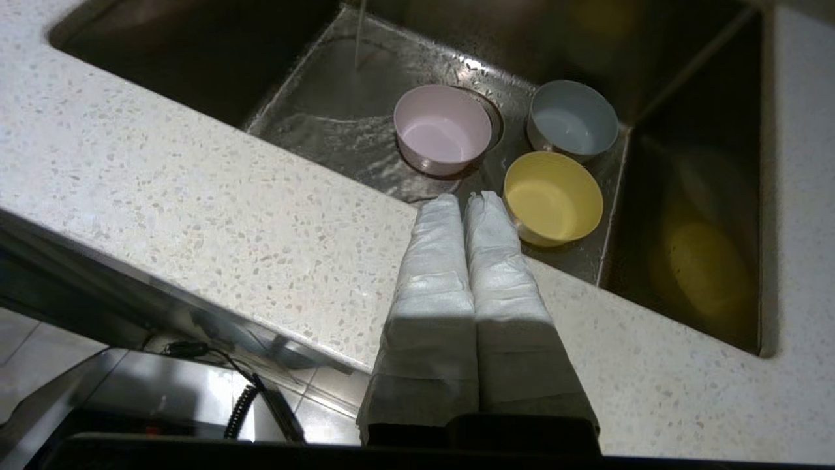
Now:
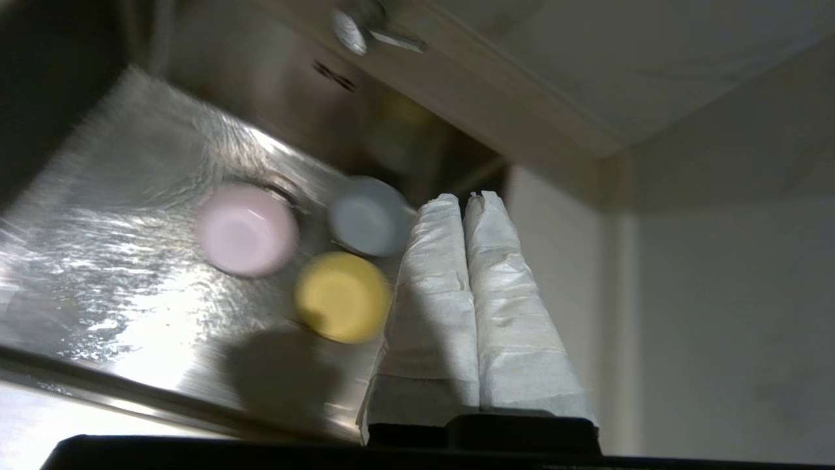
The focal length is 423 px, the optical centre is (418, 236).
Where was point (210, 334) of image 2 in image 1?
hidden
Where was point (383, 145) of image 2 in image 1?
[586, 30]
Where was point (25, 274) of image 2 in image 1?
hidden
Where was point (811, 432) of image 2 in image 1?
out of view
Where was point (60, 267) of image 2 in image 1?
hidden
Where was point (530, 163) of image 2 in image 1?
[800, 11]
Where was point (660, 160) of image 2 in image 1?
out of view
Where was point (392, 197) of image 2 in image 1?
[591, 106]
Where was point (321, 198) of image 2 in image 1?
[511, 110]
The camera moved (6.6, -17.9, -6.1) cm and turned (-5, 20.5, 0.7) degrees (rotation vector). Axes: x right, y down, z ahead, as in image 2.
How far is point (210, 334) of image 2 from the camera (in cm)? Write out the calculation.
Same point in image 1: hidden, so can't triangulate
Depth ≈ 53.2 cm
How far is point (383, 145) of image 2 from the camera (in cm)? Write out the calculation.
Same point in image 1: (586, 30)
Lens distortion: small
Without the rotation = (586, 30) rotated by (5, -20.5, -0.7) degrees = (428, -2)
Shift in y = -2 - 145 = -147 px
Pixels from centre = -2 - 236 = -238 px
Depth = (focal length · move down - pixels from centre · move ahead) / shift = (423 · (-17.9) - (-238) · (-6.1)) / (-147) = (-7571.7 - 1451.8) / (-147) = -9023.5 / (-147) = 61.4 cm
